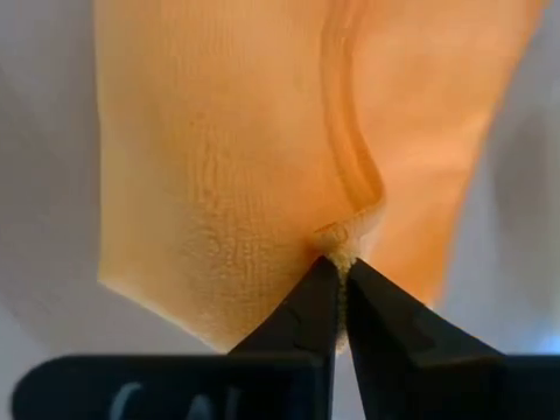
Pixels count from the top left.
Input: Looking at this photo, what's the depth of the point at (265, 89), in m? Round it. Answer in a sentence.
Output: Measured from the camera, the point at (265, 89) is 0.14 meters away.
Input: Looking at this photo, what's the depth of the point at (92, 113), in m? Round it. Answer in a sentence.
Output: Measured from the camera, the point at (92, 113) is 0.14 meters away.
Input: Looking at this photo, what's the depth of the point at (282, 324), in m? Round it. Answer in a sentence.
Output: Measured from the camera, the point at (282, 324) is 0.06 meters away.
